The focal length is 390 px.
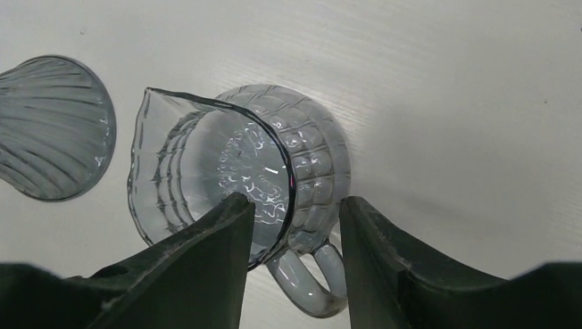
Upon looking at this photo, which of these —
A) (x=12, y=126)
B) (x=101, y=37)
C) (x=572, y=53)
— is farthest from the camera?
(x=101, y=37)

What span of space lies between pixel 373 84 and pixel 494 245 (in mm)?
122

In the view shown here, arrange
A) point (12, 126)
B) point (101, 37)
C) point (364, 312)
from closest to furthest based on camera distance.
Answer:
point (364, 312), point (12, 126), point (101, 37)

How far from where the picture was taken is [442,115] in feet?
0.76

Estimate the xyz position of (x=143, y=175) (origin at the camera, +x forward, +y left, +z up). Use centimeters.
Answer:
(17.4, 6.6, -0.5)

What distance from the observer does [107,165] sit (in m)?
0.28

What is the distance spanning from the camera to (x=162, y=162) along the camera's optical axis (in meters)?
0.18

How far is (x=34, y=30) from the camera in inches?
11.26

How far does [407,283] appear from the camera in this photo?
0.07 meters

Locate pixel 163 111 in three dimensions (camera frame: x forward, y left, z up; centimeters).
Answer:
(17.5, 5.7, 2.4)

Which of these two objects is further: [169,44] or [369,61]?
[169,44]

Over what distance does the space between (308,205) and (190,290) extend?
11.2cm

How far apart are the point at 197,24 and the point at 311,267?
178 mm

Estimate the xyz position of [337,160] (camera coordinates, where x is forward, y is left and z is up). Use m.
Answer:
(0.230, -0.028, 0.003)

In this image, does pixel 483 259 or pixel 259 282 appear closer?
pixel 483 259

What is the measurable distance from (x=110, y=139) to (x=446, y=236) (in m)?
0.24

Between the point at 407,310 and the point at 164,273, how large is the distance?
44 mm

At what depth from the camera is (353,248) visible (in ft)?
0.38

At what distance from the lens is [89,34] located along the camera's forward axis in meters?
0.28

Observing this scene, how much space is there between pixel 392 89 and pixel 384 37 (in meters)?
0.03

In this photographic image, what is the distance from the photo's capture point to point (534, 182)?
0.22 metres

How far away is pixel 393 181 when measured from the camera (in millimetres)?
238

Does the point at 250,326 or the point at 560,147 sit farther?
the point at 250,326
